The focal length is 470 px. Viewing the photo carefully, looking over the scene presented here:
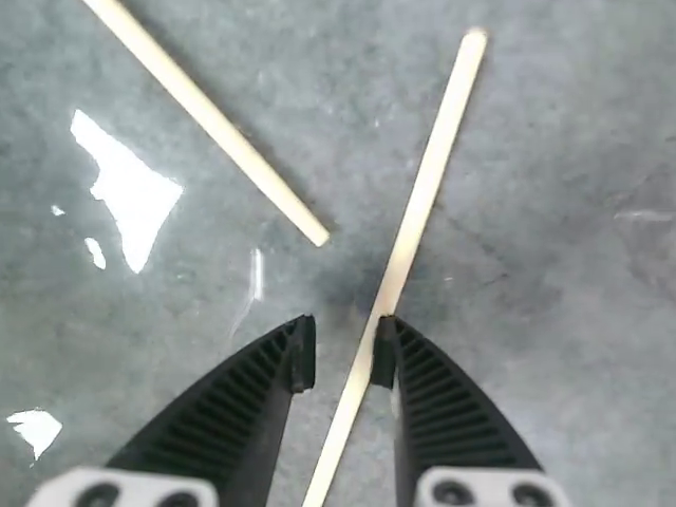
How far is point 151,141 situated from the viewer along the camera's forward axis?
0.115 m

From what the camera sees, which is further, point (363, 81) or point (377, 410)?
point (377, 410)

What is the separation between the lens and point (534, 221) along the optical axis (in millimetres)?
119

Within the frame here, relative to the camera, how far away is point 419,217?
0.118 m

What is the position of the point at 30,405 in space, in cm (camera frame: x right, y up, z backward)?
(-9.1, -4.3, -13.6)

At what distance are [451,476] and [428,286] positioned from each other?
57 mm

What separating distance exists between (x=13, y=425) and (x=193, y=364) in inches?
2.31

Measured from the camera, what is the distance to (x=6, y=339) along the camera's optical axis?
0.130m

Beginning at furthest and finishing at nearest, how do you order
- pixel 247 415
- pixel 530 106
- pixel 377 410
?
1. pixel 377 410
2. pixel 530 106
3. pixel 247 415

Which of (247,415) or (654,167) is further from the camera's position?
(654,167)

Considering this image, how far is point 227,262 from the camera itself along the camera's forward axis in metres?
0.123

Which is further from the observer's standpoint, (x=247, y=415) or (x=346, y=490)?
(x=346, y=490)

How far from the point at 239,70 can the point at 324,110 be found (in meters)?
0.022

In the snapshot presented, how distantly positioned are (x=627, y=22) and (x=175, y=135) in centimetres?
10.7

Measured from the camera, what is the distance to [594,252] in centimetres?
12.1

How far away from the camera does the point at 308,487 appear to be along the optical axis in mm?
143

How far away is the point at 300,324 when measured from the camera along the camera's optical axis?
0.381 ft

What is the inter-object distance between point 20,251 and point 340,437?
0.325 feet

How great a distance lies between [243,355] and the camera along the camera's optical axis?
10.5 centimetres

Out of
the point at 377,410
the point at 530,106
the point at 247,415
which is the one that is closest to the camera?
the point at 247,415

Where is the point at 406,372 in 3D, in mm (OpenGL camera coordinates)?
(12, -26, -104)

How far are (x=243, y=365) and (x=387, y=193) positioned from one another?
0.173ft

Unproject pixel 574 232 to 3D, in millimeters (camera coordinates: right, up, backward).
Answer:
(56, 5, -120)
